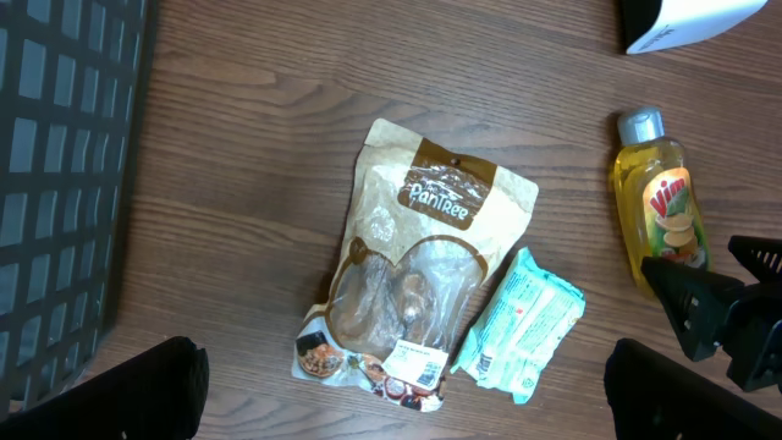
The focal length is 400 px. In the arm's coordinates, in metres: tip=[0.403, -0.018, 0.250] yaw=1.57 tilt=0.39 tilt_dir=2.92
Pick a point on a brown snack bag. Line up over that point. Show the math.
Brown snack bag: at (441, 205)
Going straight down, the gripper lands at: (367, 240)
Gap right in the image: about 0.064 m
Gap up in the image: about 0.028 m
Image right, in the arm's axes = (cos(yaw), sin(yaw)) = (cos(1.57), sin(1.57)) = (0.001, 1.000)
Image up, in the arm's axes = (-sin(yaw), cos(yaw)) = (-1.000, 0.001)
Move = gap right * image right + gap up * image up = 0.064 * (0.001, 1.000) + 0.028 * (-1.000, 0.001) = (-0.028, 0.064) m
Goal = tip + move = (0.403, -0.018) + (-0.028, 0.064) = (0.375, 0.046) m
Length of the move = sqrt((-0.028)^2 + 0.064^2) = 0.070 m
Lined up before the move (within 0.02 m)? 0.070 >= 0.02, so no
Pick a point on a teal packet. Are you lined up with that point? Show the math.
Teal packet: at (530, 315)
Going straight down, the gripper lands at: (367, 240)
Gap right in the image: about 0.140 m
Gap up in the image: about -0.065 m
Image right, in the arm's axes = (cos(yaw), sin(yaw)) = (cos(1.57), sin(1.57)) = (0.001, 1.000)
Image up, in the arm's axes = (-sin(yaw), cos(yaw)) = (-1.000, 0.001)
Move = gap right * image right + gap up * image up = 0.140 * (0.001, 1.000) + (-0.065) * (-1.000, 0.001) = (0.065, 0.140) m
Goal = tip + move = (0.403, -0.018) + (0.065, 0.140) = (0.468, 0.122) m
Length of the move = sqrt(0.065^2 + 0.140^2) = 0.154 m
Lined up (within 0.02 m)? 0.154 >= 0.02, so no
